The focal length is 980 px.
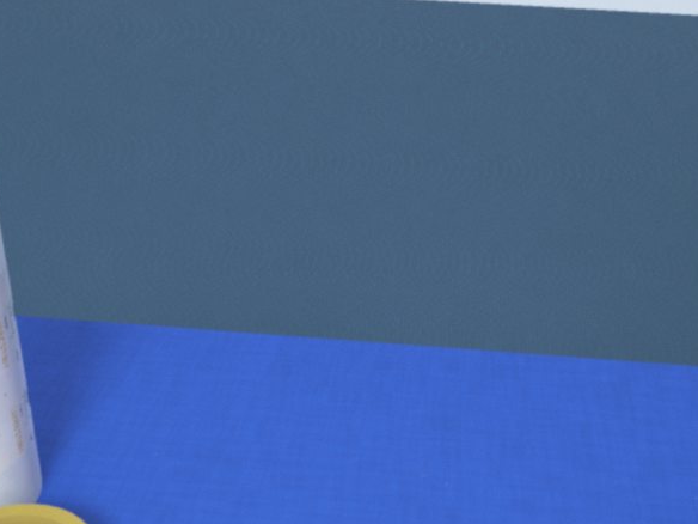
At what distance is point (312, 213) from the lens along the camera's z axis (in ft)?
8.284

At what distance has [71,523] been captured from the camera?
54.7 cm

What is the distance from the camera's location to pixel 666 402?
27.53 inches

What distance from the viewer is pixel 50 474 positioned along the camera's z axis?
62.0 cm

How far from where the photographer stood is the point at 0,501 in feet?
1.861

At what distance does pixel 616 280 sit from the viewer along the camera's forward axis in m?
2.238

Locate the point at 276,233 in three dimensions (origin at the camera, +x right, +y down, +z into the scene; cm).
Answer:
(-17.7, -6.9, 241.6)

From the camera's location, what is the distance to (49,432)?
0.658 m

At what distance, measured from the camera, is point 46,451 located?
0.640 metres

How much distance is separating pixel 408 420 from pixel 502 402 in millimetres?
72

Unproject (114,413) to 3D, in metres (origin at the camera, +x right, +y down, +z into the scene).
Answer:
(-0.161, 0.104, 0.677)

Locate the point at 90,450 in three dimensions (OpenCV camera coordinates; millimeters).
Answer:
(-168, 122, 642)

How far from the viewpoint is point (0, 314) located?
0.533 meters
